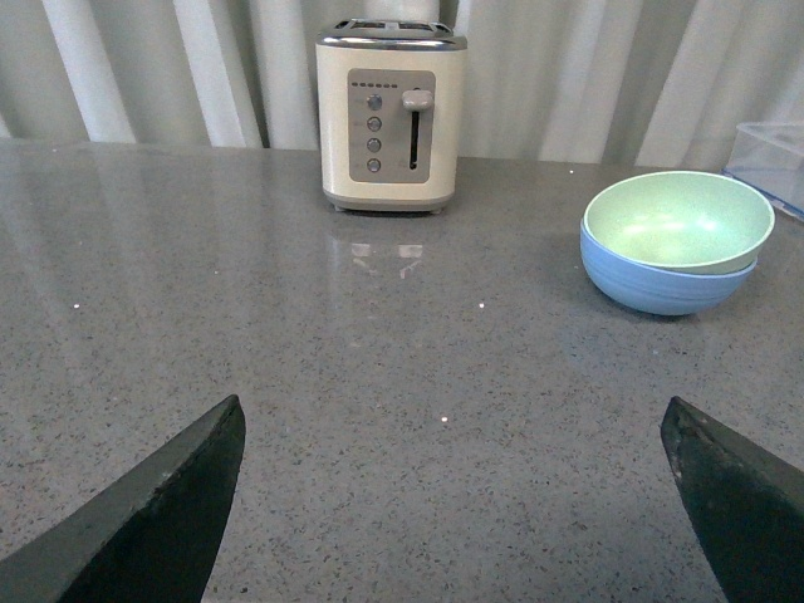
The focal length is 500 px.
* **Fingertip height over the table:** 5.7 inches
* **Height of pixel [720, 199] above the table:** 3.3 inches
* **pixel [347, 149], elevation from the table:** 3.2 inches
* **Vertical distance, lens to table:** 8.6 inches
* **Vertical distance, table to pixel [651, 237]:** 1.5 inches
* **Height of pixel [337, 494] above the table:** 0.0 inches
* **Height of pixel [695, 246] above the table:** 1.5 inches
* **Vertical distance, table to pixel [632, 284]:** 1.6 inches
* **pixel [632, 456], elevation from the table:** 0.0 inches
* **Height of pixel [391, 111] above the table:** 4.7 inches
